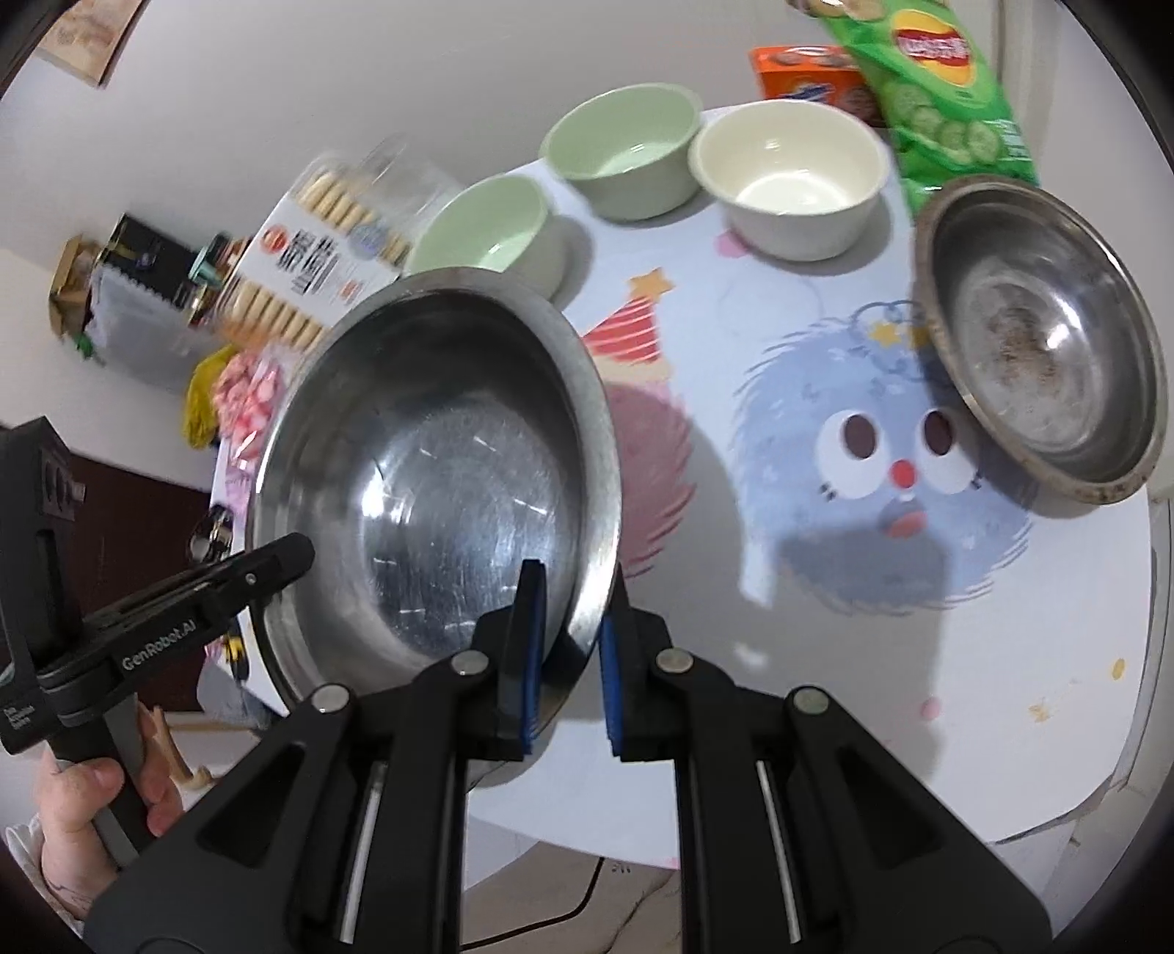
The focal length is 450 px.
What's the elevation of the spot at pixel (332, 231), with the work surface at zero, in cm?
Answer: 8.2 cm
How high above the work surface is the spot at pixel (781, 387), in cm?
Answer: 0.0 cm
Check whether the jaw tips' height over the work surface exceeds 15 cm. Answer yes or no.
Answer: no
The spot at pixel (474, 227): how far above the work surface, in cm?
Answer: 3.1 cm
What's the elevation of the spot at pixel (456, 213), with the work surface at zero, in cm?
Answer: 4.9 cm
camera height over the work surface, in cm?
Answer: 22.4 cm
